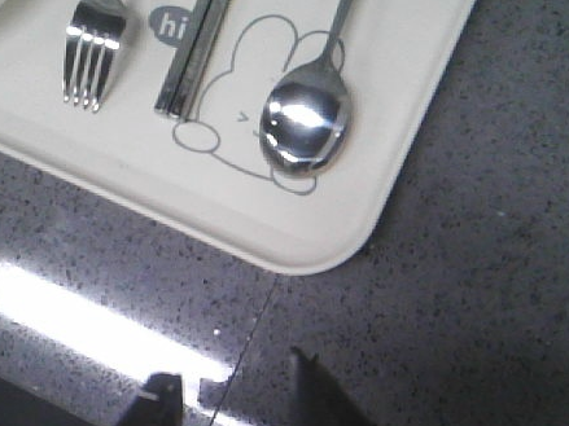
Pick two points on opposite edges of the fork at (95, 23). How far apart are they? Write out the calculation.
Physical span ≈ 2.3 cm
Opposite edges: (72, 17), (123, 31)
Span in pixels = √((123 - 72)² + (31 - 17)²) = 53 px
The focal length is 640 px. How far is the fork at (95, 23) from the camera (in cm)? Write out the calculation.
Depth = focal length · physical span / span in pixels = 640 · 2.3 / 53 = 27.8 cm
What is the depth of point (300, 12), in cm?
28.1
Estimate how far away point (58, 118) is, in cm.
28.7
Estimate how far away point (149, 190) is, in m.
0.28
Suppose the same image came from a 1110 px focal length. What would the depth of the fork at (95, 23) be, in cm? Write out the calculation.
Depth = focal length · physical span / span in pixels = 1110 · 2.3 / 53 = 48.2 cm
